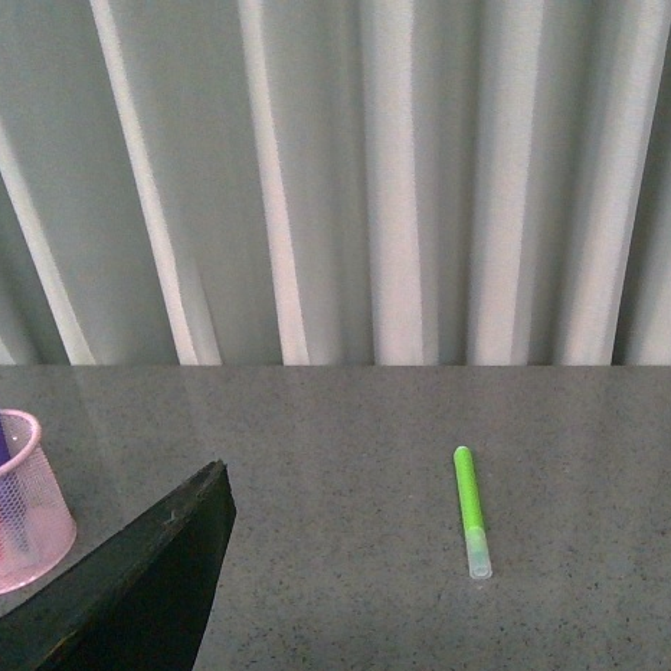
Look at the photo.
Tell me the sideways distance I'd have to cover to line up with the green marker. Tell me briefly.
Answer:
From here, 1.5 in to the right.
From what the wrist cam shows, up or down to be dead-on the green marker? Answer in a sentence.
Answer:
Go down to aim at the green marker.
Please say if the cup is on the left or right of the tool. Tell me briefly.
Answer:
Looks like left.
